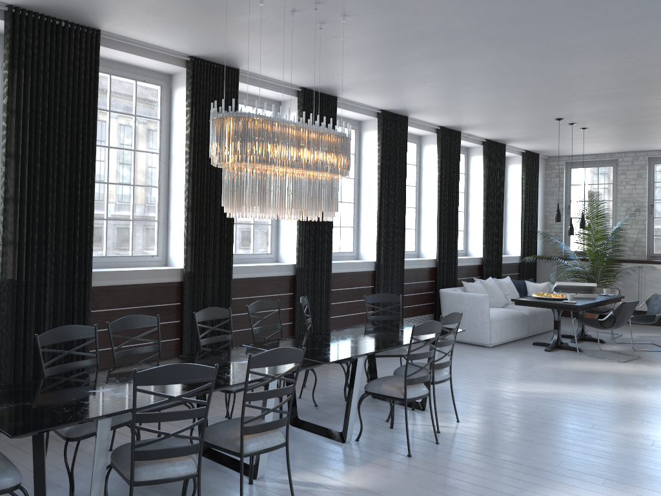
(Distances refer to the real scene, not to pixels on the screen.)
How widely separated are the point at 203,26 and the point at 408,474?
3828 millimetres

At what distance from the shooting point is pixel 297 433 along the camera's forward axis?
14.8 ft

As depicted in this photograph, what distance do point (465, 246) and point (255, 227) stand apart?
16.2 feet

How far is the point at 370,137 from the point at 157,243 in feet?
11.6

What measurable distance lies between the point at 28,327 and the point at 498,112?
6.26 meters

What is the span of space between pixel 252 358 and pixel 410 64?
381 centimetres

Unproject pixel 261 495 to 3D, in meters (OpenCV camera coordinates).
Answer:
(-0.41, 1.63, 3.45)

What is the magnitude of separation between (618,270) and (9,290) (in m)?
10.2

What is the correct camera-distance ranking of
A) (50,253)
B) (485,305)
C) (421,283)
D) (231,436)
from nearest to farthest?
(231,436) < (50,253) < (485,305) < (421,283)

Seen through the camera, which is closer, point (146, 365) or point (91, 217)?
point (146, 365)

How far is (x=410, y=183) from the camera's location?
9.18 meters

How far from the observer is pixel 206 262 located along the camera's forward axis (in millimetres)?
5779

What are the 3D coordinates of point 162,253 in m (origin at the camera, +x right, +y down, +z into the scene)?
(-1.73, 0.29, 5.88)

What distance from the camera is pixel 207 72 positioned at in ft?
18.9

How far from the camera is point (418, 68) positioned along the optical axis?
590 cm

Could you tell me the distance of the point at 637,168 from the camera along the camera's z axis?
1120 centimetres

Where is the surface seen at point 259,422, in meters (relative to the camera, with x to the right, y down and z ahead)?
(-0.42, 1.16, 3.38)

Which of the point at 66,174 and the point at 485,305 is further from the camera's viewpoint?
the point at 485,305

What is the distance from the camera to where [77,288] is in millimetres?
4854

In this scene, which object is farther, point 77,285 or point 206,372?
point 77,285

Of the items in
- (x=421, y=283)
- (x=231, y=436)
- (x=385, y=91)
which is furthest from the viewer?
(x=421, y=283)

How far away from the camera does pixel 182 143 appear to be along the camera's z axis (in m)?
5.78

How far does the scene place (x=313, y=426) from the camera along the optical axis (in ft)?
15.0
